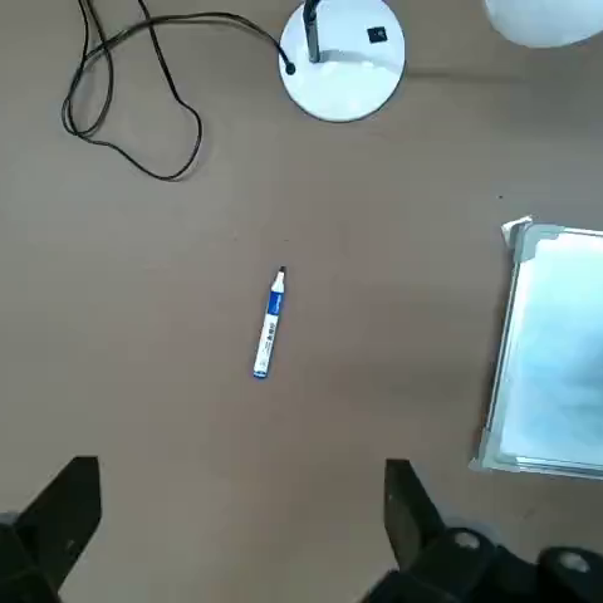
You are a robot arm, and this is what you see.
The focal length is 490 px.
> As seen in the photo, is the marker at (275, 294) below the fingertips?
no
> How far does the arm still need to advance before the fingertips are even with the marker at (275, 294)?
approximately 42.3 centimetres
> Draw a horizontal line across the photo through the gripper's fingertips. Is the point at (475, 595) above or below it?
below
